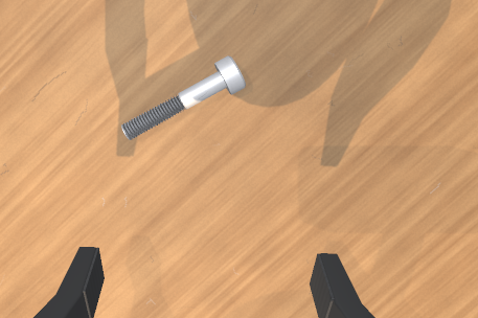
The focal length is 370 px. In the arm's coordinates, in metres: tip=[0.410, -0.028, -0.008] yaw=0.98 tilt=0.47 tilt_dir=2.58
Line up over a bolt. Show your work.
Bolt: pixel (188, 97)
Going straight down, the gripper lands at: (207, 237)
Gap right in the picture: about -0.008 m
Gap up in the picture: about 0.063 m
Picture right, in the arm's axes = (cos(yaw), sin(yaw)) = (cos(0.98), sin(0.98)) = (0.557, 0.830)
Picture up, in the arm's axes = (-sin(yaw), cos(yaw)) = (-0.830, 0.557)
Move = gap right * picture right + gap up * picture up = -0.008 * (0.557, 0.830) + 0.063 * (-0.830, 0.557) = (-0.057, 0.028) m
Goal = tip + move = (0.410, -0.028) + (-0.057, 0.028) = (0.353, 0.000) m
Length of the move = sqrt((-0.057)^2 + 0.028^2) = 0.064 m
Lined up to begin with (within 0.02 m)? 0.064 >= 0.02, so no
